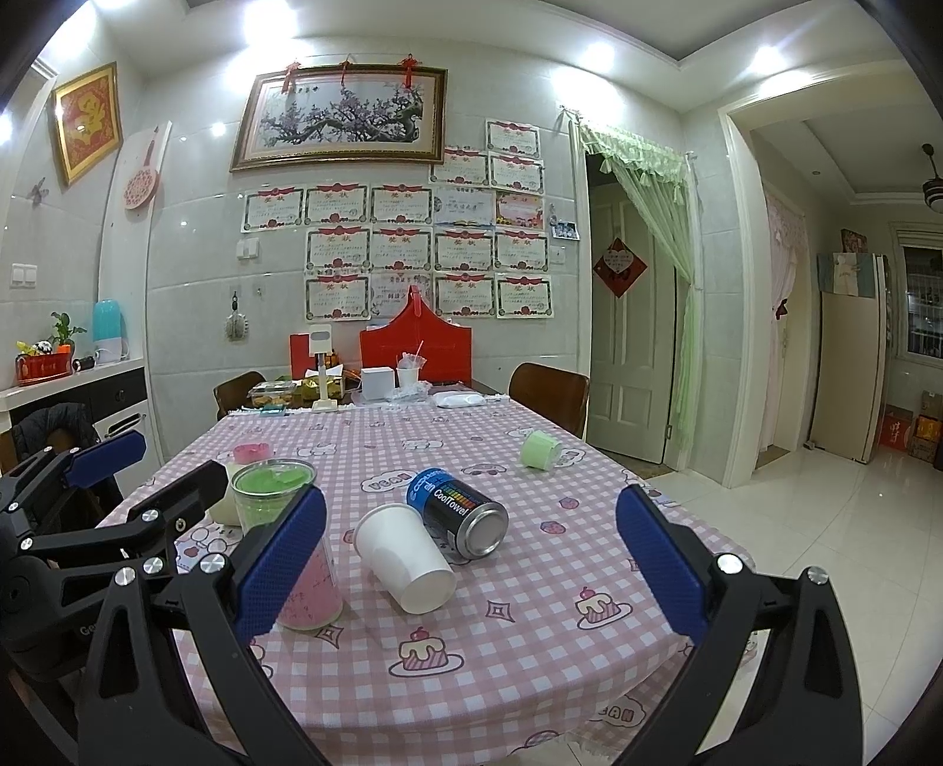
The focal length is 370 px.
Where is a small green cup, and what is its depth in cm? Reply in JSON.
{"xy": [540, 449], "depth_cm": 54.8}
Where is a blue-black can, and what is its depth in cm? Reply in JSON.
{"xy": [463, 509], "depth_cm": 33.5}
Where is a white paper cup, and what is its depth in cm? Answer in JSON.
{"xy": [407, 557], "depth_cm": 26.5}
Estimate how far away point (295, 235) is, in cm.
129.7
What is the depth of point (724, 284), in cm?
174.9
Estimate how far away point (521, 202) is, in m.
1.529
